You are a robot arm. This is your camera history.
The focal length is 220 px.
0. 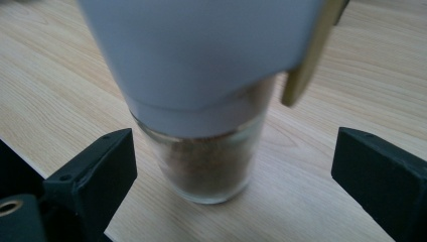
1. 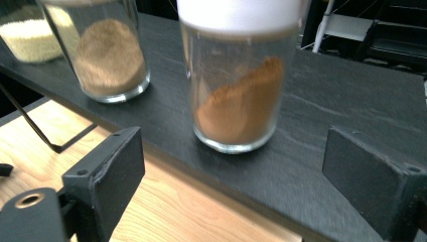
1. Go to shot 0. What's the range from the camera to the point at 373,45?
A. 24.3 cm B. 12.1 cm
A.
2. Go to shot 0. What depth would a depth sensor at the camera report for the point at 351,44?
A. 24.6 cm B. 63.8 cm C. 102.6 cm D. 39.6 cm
A.
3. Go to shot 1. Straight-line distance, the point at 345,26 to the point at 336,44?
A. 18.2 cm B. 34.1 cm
B.
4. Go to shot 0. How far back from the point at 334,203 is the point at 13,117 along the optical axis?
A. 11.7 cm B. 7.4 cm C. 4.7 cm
C.
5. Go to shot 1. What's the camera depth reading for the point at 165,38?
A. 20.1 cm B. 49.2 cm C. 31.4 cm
C.
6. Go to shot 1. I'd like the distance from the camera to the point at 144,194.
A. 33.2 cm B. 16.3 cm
A.
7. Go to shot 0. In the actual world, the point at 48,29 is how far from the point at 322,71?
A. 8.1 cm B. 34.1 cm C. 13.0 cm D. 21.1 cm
B.
